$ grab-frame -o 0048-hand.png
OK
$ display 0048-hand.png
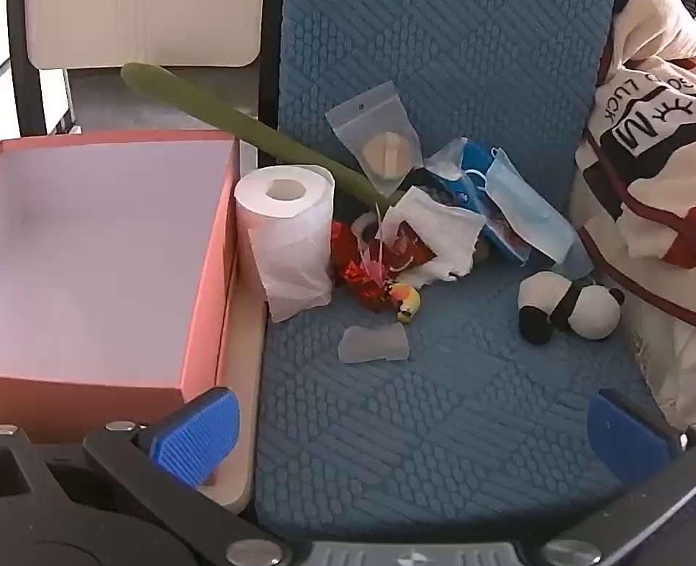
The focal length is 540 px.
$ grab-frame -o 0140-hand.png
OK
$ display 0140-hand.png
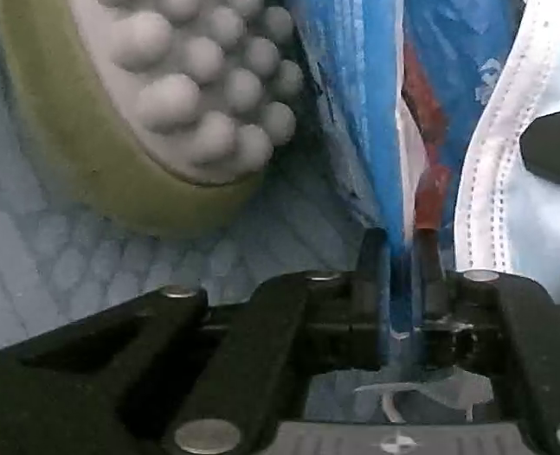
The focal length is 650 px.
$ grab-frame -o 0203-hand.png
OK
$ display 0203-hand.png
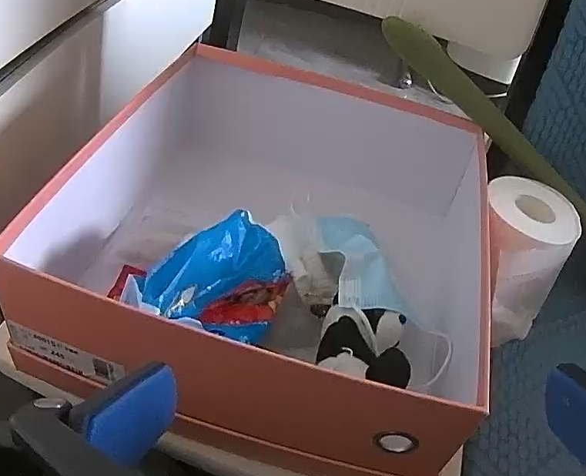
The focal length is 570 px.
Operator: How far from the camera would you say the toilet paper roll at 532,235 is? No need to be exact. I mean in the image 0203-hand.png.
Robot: In camera coordinates, the toilet paper roll at 532,235 has a depth of 452 millimeters.
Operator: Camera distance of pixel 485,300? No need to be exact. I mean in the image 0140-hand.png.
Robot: Judging by eye, pixel 485,300 is 109 millimeters from the camera.
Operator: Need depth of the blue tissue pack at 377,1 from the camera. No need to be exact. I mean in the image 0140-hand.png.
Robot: From where the picture was taken, the blue tissue pack at 377,1 is about 128 millimeters away.
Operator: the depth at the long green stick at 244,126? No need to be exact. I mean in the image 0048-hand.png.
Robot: The distance from the camera to the long green stick at 244,126 is 532 millimeters.
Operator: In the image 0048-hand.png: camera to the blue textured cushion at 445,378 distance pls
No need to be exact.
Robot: Looking through the camera, the blue textured cushion at 445,378 is about 476 millimeters away.
